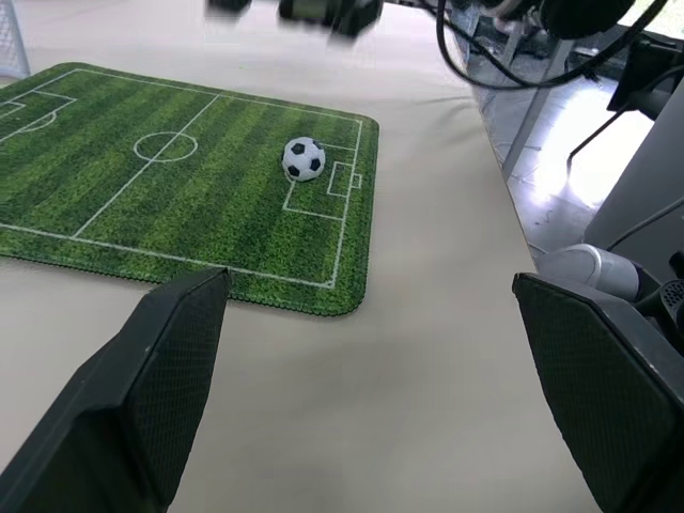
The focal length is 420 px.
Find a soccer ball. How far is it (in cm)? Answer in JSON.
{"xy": [302, 154], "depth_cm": 21.0}
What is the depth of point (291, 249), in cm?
17.7
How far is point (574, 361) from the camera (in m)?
0.08
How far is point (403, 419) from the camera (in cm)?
12.8
